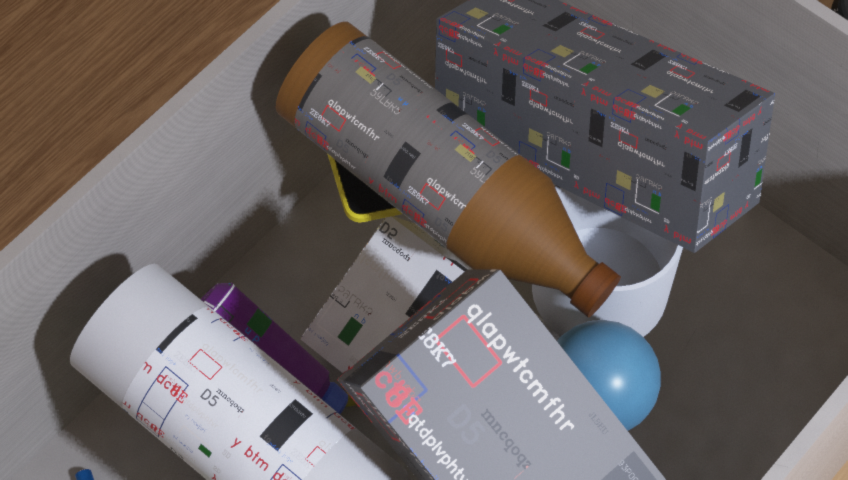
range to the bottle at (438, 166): 109.7 centimetres
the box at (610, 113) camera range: 109.1 centimetres
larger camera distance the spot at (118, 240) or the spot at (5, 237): the spot at (5, 237)
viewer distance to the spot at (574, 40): 113.4 centimetres
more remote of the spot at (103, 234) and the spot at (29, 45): the spot at (29, 45)
